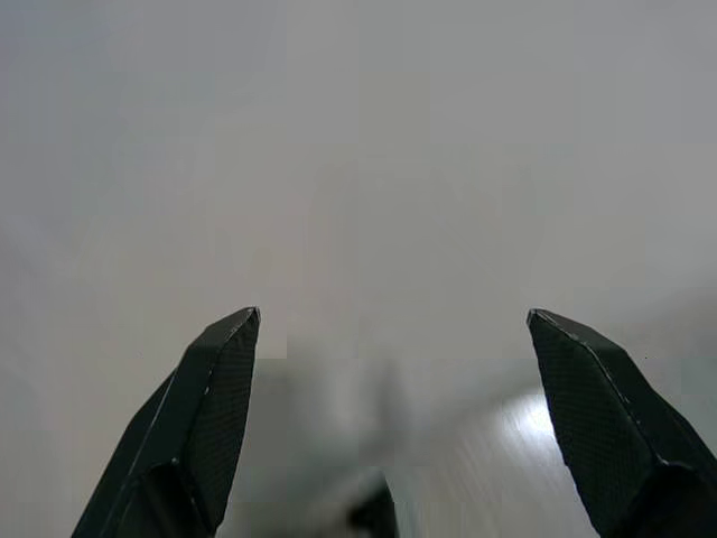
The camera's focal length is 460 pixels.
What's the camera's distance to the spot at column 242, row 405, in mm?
The depth is 94 millimetres.
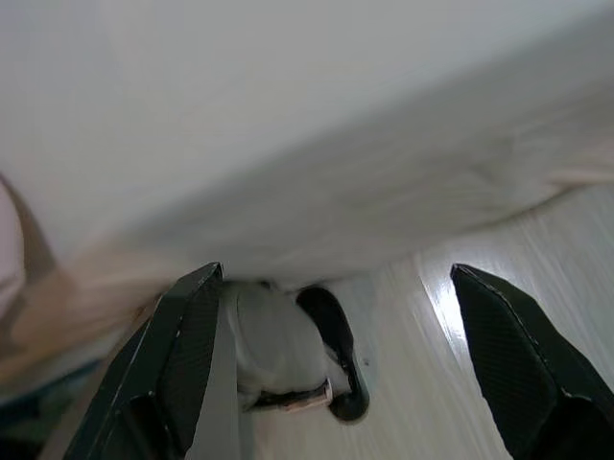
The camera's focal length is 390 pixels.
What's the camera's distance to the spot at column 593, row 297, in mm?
The depth is 552 millimetres.
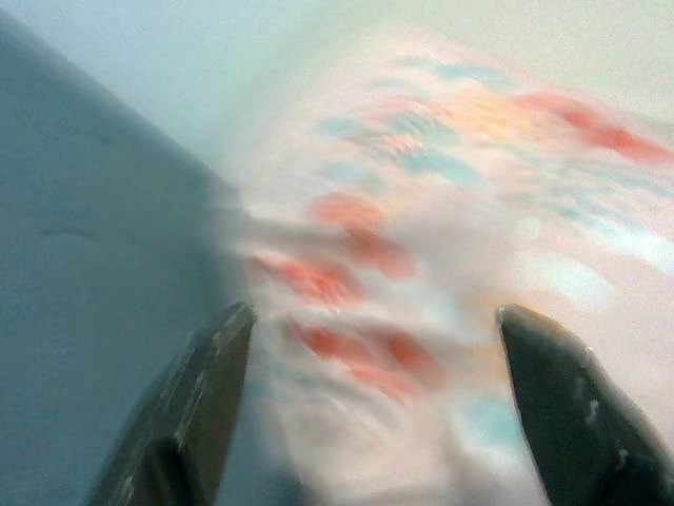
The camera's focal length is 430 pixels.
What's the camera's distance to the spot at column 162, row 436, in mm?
The depth is 67 millimetres.
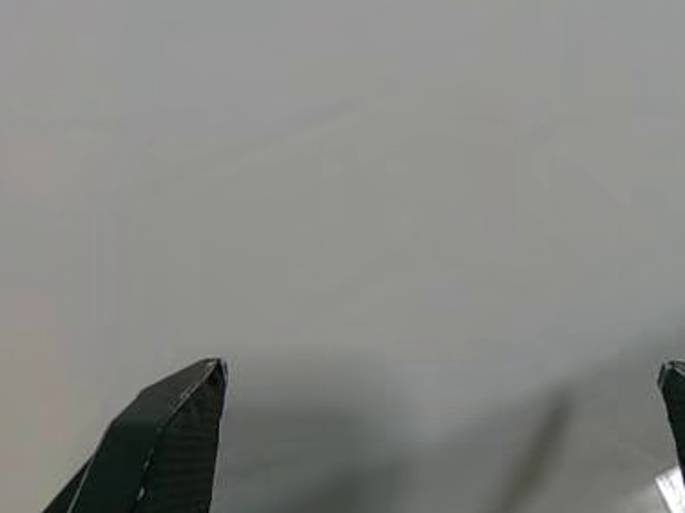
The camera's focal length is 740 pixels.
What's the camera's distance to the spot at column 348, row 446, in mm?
The depth is 156 millimetres.
